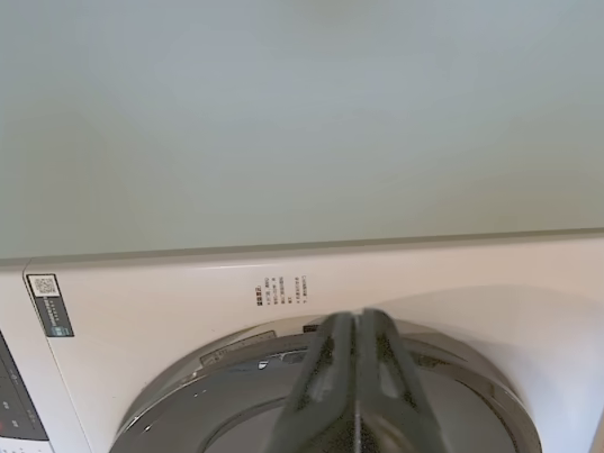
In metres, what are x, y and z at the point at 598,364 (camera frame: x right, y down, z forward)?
(0.316, 0.148, 0.550)

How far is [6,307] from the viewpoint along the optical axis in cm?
48.7

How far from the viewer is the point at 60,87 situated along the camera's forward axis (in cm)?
41.1

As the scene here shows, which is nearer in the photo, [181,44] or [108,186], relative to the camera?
[181,44]

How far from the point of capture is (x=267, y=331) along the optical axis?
1.669ft

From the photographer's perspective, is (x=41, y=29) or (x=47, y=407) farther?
(x=47, y=407)

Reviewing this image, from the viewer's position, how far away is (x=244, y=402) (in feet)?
1.744

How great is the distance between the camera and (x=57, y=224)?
1.498ft

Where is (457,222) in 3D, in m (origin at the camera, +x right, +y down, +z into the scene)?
(0.134, -0.004, 0.467)

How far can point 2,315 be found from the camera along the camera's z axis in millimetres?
492

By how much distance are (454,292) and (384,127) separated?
0.571 feet

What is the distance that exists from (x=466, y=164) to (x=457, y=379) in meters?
0.201

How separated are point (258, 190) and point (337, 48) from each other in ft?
0.413

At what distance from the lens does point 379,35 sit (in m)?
0.399

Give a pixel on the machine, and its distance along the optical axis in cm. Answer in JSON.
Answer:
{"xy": [432, 302], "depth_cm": 50.3}

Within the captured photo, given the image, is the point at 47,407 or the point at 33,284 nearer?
the point at 33,284

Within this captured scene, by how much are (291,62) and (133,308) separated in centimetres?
25.1

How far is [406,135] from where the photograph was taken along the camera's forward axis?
432 millimetres
